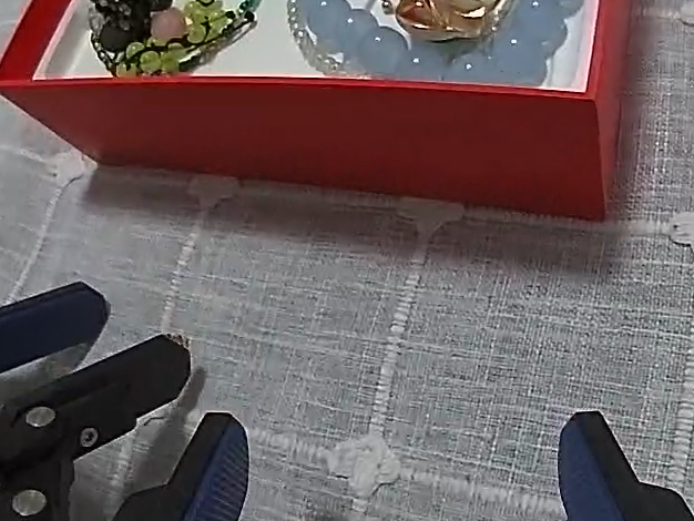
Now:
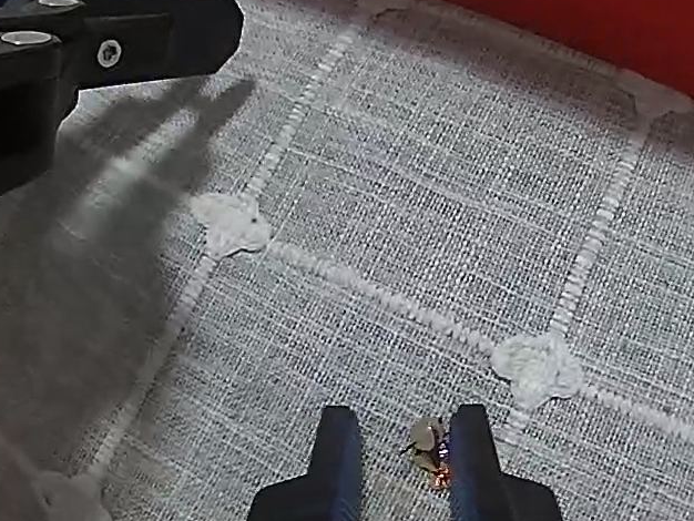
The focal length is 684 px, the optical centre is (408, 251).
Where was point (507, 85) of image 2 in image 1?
[312, 242]
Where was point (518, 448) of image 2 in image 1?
out of view
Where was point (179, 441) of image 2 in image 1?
out of view
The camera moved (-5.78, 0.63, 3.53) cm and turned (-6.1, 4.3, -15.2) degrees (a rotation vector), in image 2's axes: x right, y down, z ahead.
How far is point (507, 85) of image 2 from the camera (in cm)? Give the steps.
Match in image 1: (312, 242)
Lens distortion: small
Corrected for the turn = (312, 242) rotated by (6.1, -4.3, 15.2) degrees = (274, 137)
Disparity in x = 274 − 507 = -233 px
Pixels from centre = 274 − 408 = -134 px
Depth = (focal length × move right − pixels from centre × move ahead) ÷ disparity = (684 × (-5.78) − (-134) × 3.53) ÷ (-233) = (-3953.52 − (-473.02)) ÷ (-233) = -3480.5 ÷ (-233) = 14.9 cm
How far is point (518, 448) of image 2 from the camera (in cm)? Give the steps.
Match in image 1: out of view, so can't triangulate
Depth by eye ≈ 12.0 cm
